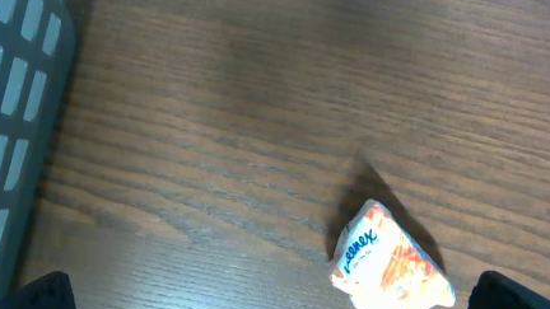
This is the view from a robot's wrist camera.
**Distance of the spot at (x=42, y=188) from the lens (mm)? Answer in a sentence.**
As far as I can tell, the spot at (x=42, y=188) is 257 millimeters from the camera.

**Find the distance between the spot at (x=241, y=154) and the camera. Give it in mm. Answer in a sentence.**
The camera sees the spot at (x=241, y=154) at a depth of 262 millimeters.

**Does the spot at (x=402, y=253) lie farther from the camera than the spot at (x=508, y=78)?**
no

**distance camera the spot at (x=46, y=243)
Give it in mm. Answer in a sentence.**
The image puts the spot at (x=46, y=243) at a depth of 254 millimeters.

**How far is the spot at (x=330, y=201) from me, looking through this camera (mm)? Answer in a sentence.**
The depth at the spot at (x=330, y=201) is 261 millimeters.

